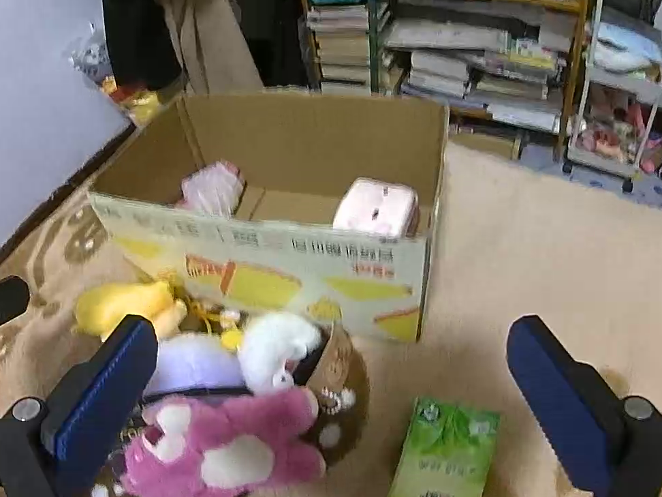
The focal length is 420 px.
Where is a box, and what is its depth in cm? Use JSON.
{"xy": [297, 147], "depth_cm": 37.1}
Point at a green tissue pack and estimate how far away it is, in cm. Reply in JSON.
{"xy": [449, 445], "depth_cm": 20.3}
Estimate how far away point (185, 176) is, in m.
0.398
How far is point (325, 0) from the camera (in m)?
0.939
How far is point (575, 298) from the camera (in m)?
0.287
